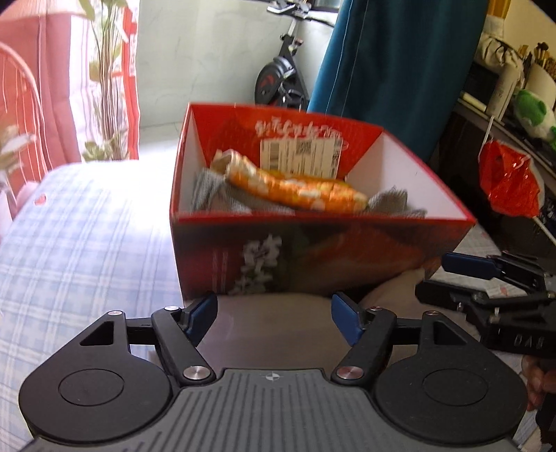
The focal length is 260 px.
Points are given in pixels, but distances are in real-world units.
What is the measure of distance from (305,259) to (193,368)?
5.77 inches

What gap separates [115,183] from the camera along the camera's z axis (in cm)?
35.7

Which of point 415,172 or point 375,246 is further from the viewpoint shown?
point 415,172

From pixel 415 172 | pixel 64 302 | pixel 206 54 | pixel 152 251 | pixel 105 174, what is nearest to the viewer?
pixel 64 302

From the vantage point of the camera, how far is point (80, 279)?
0.23 meters

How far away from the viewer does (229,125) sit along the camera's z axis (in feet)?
1.08

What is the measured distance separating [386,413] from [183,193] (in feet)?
0.58

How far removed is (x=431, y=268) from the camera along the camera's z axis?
27.5 cm

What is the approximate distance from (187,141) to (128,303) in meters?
0.17

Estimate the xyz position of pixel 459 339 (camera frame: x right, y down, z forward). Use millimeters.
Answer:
(63, 36, 66)

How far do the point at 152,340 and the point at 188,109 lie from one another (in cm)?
27.7

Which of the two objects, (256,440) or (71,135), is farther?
(71,135)

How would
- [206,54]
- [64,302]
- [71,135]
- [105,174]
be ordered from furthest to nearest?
1. [206,54]
2. [71,135]
3. [105,174]
4. [64,302]

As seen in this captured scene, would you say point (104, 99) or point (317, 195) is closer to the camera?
point (317, 195)

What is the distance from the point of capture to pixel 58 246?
248mm

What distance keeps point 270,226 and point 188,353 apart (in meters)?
0.11

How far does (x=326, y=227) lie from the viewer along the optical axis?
7.02 inches

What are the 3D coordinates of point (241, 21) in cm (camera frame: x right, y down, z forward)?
(-22.6, -152.5, 138.0)

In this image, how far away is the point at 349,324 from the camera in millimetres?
103

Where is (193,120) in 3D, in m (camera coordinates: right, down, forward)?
(-0.101, -0.145, 0.296)

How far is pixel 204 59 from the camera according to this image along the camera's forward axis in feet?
4.92

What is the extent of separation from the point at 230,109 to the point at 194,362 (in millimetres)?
323

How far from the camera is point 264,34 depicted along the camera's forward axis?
4.946 ft
